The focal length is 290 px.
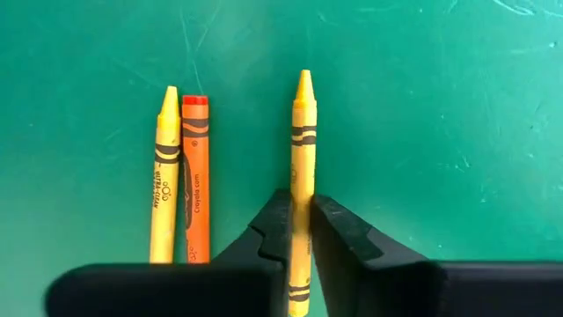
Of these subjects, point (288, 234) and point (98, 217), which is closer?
point (288, 234)

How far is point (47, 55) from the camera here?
10.1 cm

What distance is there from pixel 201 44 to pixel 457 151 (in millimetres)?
98

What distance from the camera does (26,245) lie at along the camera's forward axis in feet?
0.37

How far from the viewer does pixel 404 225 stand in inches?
4.28

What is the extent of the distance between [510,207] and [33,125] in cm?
18.2

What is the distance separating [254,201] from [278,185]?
0.01m

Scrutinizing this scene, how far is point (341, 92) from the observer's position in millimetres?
100

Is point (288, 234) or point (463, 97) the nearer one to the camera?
point (288, 234)

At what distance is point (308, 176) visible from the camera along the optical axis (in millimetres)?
99

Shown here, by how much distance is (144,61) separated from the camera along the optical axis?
9.9 cm

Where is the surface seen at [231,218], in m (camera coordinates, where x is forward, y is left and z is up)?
(0.112, 0.019, -0.024)

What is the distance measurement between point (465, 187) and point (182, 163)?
0.351ft

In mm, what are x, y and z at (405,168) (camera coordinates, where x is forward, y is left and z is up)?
(105, -46, -4)

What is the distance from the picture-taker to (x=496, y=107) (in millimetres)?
99

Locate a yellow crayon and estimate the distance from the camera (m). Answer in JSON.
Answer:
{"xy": [303, 132], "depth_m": 0.095}

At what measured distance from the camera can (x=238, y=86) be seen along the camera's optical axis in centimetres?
10.0
